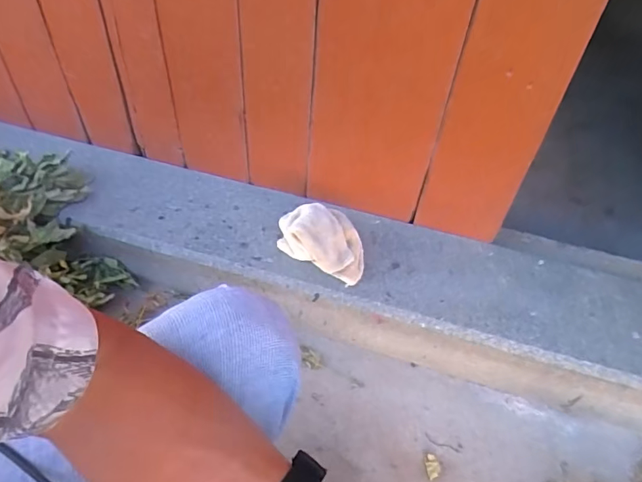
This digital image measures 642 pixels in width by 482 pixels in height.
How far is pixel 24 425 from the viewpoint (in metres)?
0.229

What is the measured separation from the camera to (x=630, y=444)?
0.737m

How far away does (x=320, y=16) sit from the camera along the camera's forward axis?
22.12 inches

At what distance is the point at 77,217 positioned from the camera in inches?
33.07

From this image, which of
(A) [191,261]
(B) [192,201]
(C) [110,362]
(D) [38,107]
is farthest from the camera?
(D) [38,107]

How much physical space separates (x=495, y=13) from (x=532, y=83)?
109mm

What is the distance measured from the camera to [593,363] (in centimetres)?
68.2

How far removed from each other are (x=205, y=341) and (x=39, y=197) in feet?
2.271

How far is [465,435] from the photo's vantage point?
2.364 ft

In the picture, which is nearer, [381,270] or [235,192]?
[381,270]

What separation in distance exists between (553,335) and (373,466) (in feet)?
1.119

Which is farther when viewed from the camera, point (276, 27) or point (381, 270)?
point (381, 270)

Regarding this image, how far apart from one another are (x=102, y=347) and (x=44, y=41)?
91.5cm

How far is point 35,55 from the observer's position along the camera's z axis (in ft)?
3.130

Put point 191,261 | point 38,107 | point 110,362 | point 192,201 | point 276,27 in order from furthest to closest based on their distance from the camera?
point 38,107, point 192,201, point 191,261, point 276,27, point 110,362

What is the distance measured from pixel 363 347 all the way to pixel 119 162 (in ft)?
2.067

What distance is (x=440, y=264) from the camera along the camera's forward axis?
798 mm

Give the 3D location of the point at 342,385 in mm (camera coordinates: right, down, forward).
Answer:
(35, 241, 765)

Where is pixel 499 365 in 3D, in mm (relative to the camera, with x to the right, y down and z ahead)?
(285, 199, 735)

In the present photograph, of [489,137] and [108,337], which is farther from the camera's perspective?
[489,137]

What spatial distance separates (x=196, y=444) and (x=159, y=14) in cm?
74.1

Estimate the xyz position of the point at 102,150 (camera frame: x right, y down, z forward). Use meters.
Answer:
(-0.465, -0.194, 0.979)

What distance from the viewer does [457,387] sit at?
0.775 metres
